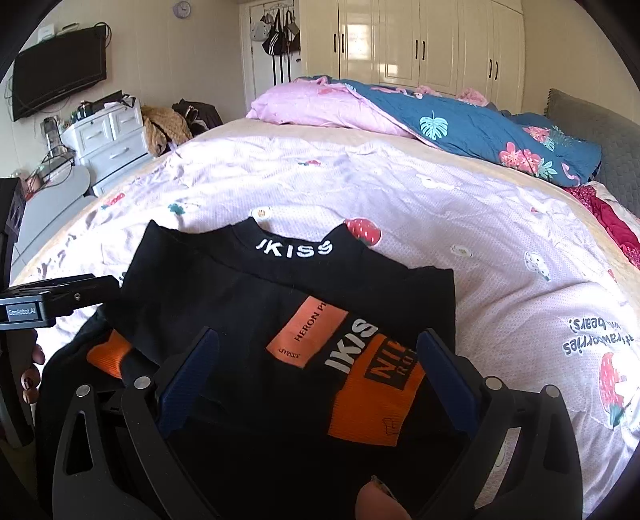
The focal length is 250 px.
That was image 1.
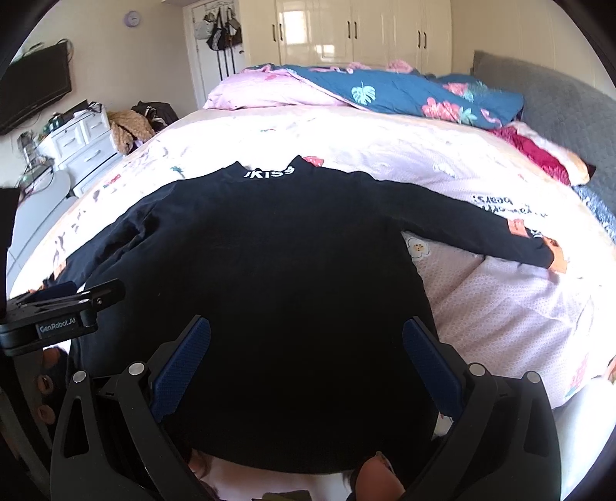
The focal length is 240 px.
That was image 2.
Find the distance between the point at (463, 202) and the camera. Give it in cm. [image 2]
33.0

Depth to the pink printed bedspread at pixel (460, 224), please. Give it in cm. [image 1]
34.8

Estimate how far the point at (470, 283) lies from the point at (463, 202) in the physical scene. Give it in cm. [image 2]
20.5

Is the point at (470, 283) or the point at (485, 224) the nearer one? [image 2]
point at (470, 283)

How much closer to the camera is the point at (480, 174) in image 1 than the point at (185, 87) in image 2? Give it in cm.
182.4

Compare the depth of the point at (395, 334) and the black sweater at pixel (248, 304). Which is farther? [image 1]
black sweater at pixel (248, 304)

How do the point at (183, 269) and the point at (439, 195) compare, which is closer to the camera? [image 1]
point at (183, 269)

